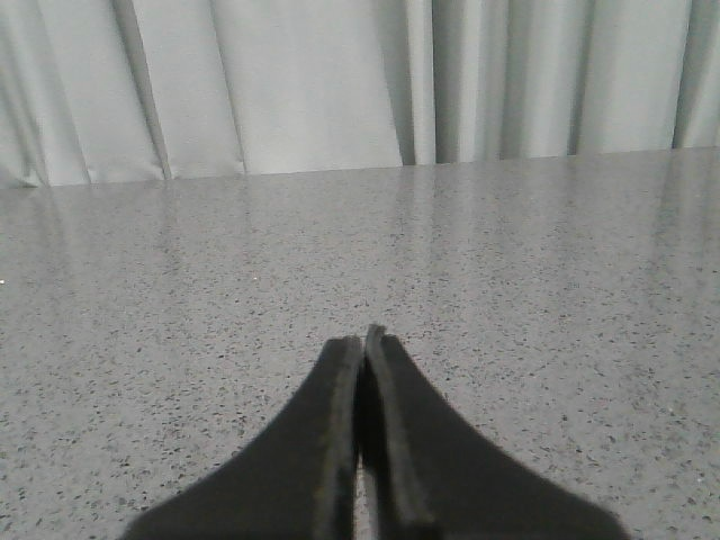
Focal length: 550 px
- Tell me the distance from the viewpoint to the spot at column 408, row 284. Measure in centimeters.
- 37.4 cm
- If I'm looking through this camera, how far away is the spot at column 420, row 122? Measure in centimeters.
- 68.4 cm
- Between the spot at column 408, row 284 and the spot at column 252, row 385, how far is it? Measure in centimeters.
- 13.9 cm
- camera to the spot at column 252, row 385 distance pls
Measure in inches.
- 10.8 in
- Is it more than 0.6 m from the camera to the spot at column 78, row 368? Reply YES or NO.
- NO
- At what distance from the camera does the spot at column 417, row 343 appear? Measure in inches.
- 11.9 in
